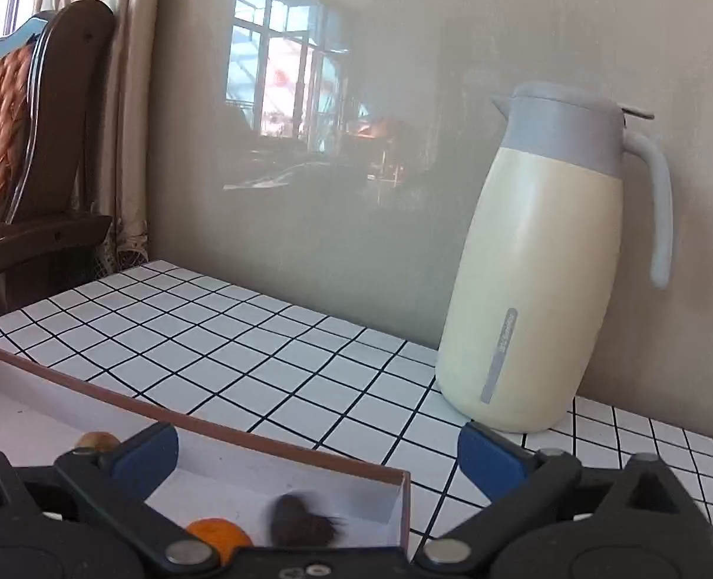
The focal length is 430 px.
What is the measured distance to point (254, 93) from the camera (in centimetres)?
52.2

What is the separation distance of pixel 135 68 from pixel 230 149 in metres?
0.210

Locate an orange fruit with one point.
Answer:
(218, 536)

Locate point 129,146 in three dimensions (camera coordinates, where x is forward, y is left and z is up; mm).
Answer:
(573, 333, 221)

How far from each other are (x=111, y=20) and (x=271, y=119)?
1.064ft

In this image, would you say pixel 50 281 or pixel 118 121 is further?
pixel 118 121

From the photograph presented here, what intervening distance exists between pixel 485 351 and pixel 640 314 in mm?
213

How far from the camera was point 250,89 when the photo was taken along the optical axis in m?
0.523

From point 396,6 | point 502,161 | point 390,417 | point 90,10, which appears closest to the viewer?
point 502,161

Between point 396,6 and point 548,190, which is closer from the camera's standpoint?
point 548,190

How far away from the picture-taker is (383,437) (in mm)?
317

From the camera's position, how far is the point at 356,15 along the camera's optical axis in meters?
0.442

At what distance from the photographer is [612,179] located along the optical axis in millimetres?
281

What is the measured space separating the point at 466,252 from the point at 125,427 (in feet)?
0.934

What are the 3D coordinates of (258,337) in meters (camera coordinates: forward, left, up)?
(0.436, 0.099, -0.048)

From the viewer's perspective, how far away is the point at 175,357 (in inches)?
14.85

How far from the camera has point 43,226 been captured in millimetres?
471

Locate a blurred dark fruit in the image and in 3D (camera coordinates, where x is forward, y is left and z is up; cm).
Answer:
(301, 521), at (22.4, 3.0, -13.1)

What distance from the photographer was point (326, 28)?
1.512ft
